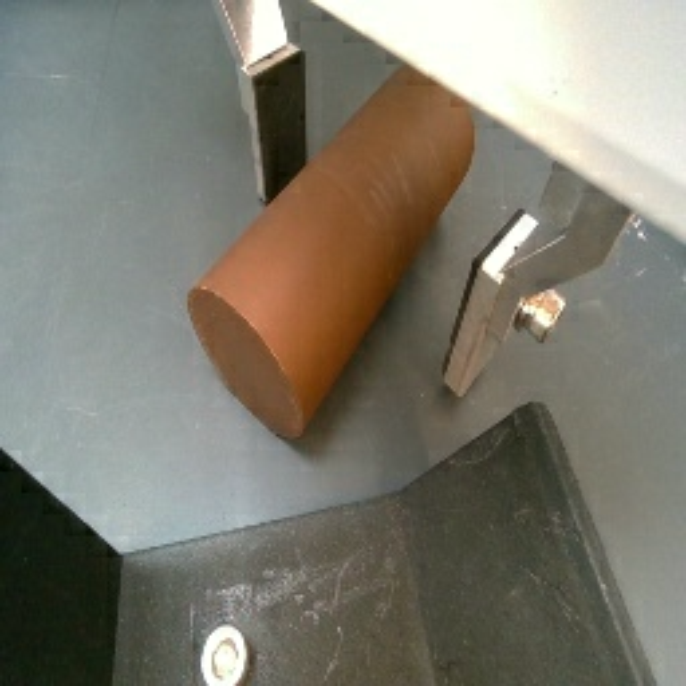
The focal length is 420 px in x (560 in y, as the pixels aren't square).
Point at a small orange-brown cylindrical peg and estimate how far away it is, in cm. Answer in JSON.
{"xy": [290, 304], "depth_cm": 9.9}
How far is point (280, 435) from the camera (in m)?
0.125
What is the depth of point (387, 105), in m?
0.135
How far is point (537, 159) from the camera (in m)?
0.188
